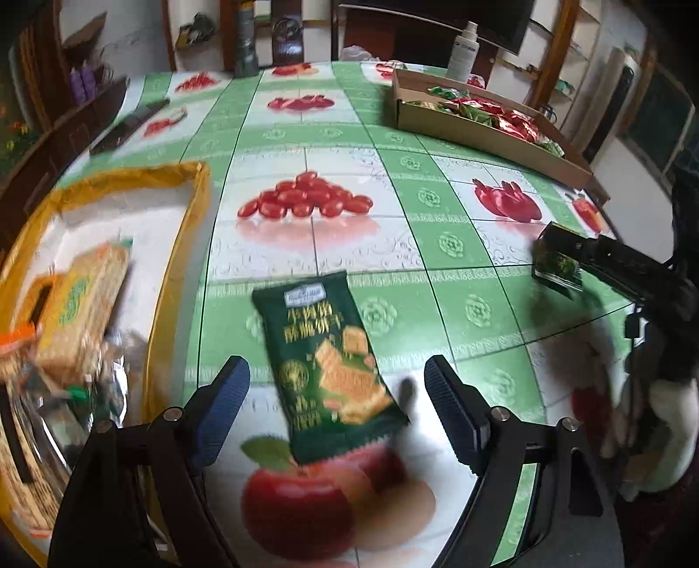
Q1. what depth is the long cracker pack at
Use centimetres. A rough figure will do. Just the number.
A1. 11

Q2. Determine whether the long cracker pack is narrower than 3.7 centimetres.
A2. no

